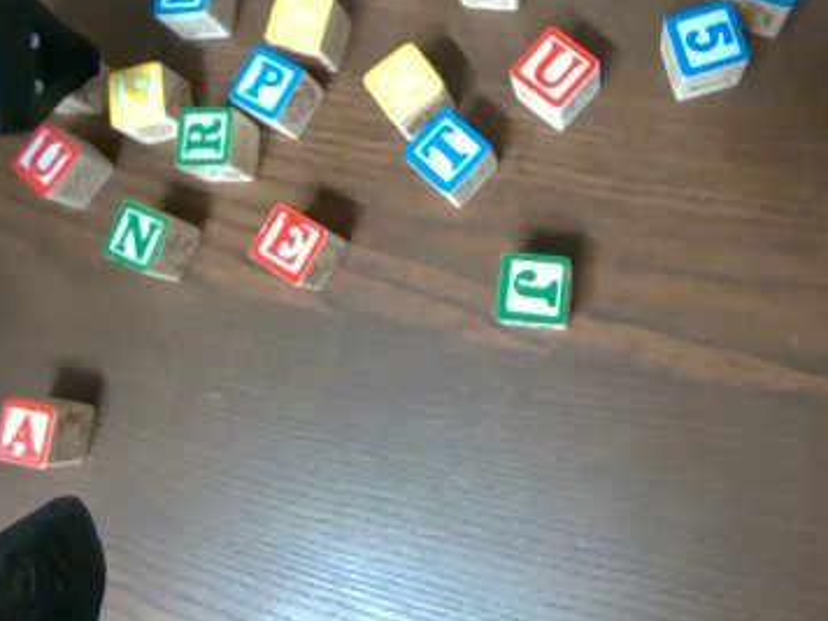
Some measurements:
**Would you need to add to the blue-lettered block at pixel (703, 43)'s x-coordinate to reach the centre's x?**
no

**In a top-bottom mirrored copy of this photo, which side shows the blue-lettered block at pixel (703, 43), left or right?**
right

